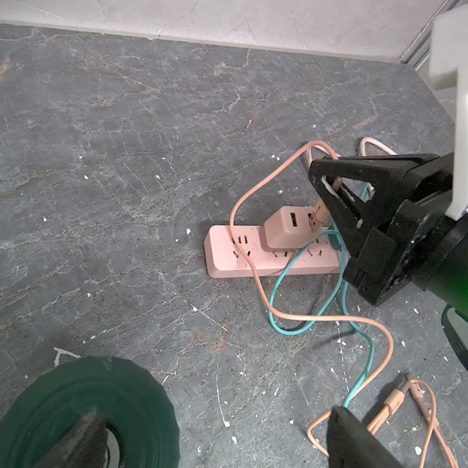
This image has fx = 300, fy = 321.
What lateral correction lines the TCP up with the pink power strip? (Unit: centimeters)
11.1 cm to the right

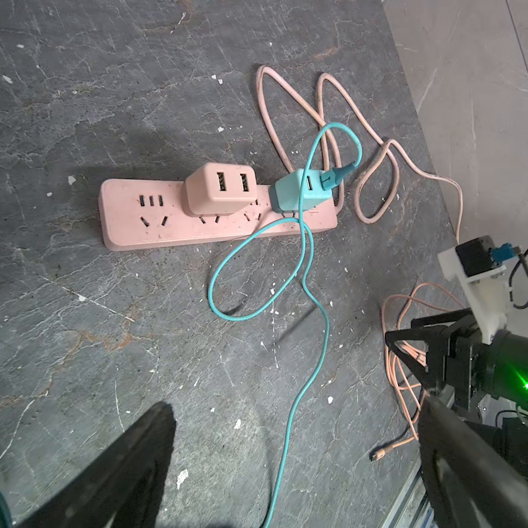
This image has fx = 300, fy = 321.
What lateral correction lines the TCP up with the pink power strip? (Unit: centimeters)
10.5 cm to the left

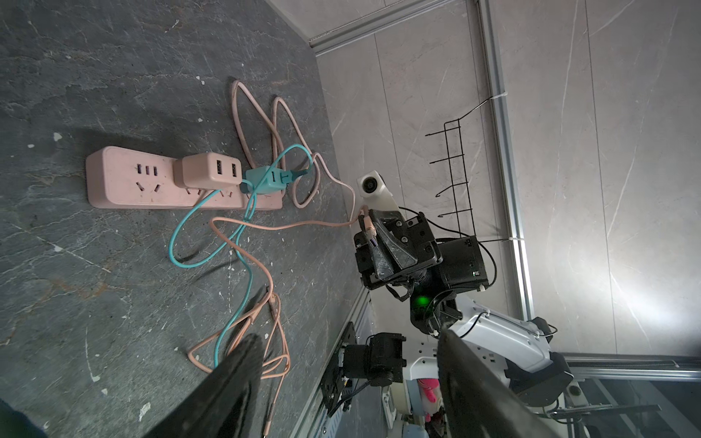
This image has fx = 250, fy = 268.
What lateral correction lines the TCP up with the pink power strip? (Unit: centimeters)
17.9 cm to the left

